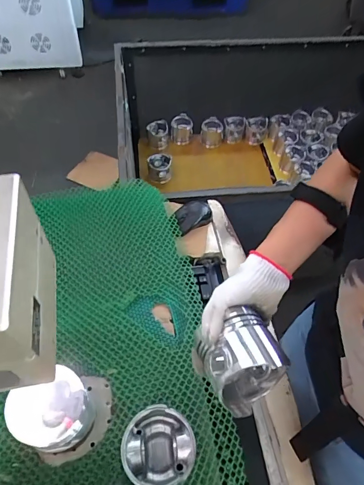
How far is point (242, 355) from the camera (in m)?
0.396
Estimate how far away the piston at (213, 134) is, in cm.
157.0
